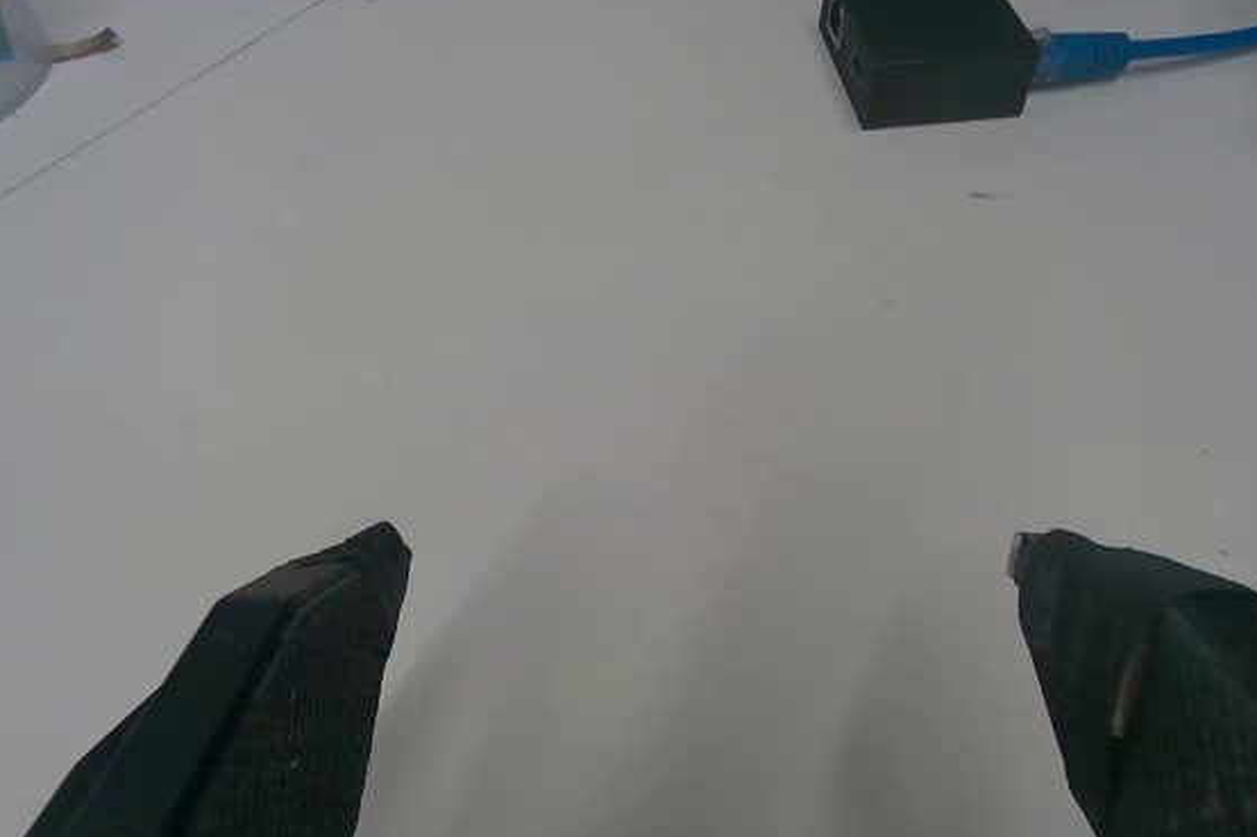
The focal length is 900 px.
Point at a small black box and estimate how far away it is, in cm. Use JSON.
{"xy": [929, 44], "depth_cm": 22.9}
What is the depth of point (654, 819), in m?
0.135
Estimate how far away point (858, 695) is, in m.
0.144
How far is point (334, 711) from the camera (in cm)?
8.0
